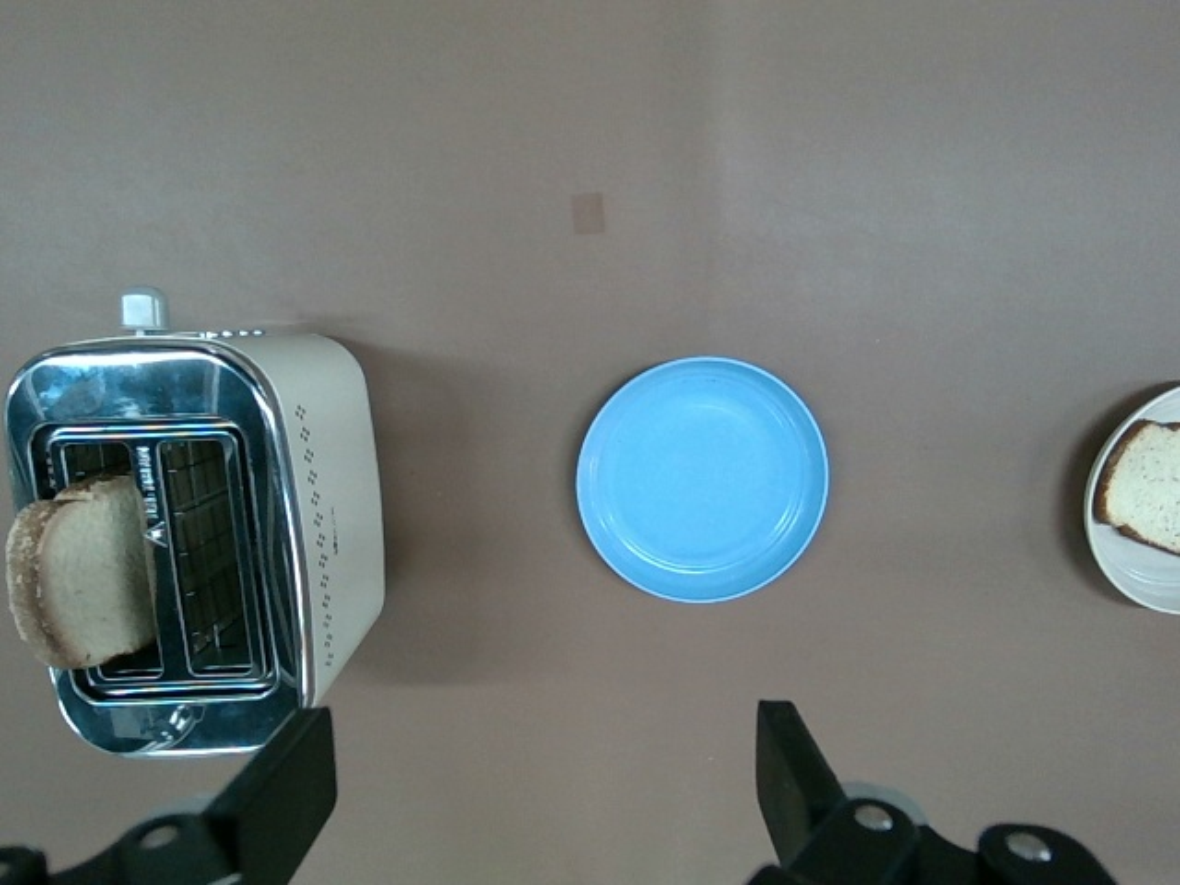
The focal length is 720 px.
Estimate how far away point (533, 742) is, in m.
0.625
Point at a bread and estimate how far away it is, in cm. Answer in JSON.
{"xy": [76, 552], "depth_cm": 37.4}
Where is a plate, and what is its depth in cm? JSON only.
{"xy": [703, 461], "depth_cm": 57.6}
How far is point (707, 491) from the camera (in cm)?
58.0
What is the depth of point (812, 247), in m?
0.552
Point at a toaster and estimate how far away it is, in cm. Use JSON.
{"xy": [240, 432], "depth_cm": 38.7}
